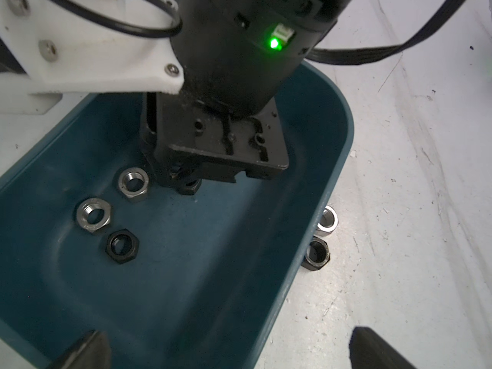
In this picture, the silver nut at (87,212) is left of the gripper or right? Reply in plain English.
Relative to the end effector, the silver nut at (87,212) falls on the left.
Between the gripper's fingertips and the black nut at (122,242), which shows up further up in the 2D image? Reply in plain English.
The black nut at (122,242) is further up in the 2D image.
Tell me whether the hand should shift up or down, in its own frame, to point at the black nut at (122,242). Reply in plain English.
In the gripper frame, pointing straight at the black nut at (122,242) requires the gripper to move down.
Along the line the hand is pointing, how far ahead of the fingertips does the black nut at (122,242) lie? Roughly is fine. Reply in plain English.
Along the gripper's pointing direction, the black nut at (122,242) lies ahead of the fingertips by 9 centimeters.
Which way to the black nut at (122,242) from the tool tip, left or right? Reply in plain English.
Horizontally, the black nut at (122,242) is offset from the gripper to the left.
